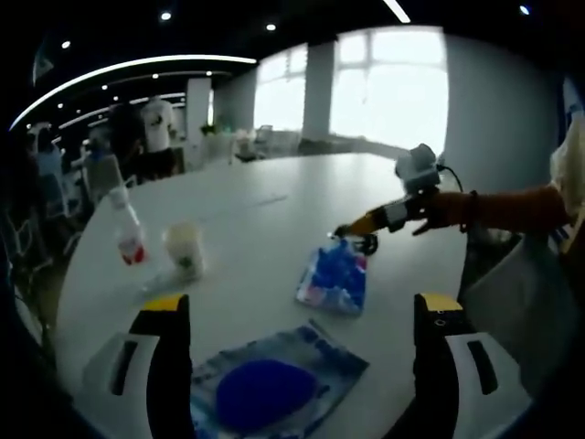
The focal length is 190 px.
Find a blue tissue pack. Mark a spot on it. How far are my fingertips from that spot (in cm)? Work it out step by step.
Where the fingertips would meet: at (296, 289), depth: about 12.4 cm
Blue tissue pack: at (333, 279), depth: about 29.4 cm
Ahead = object depth - fingertip depth = 29.4 - 12.4 = 17.0 cm
Right of the fingertips: about 5.5 cm
Down from the fingertips: about 5.2 cm
Straight-line distance = sqrt(ahead^2 + right^2 + down^2) = sqrt(17.0^2 + 5.5^2 + 5.2^2) = 18.6 cm
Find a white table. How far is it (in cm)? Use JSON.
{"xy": [265, 210], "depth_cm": 54.3}
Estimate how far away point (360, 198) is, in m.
0.68
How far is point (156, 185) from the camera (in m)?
0.73
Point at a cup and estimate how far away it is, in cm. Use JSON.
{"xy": [183, 251], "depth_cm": 24.8}
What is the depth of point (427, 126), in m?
1.70
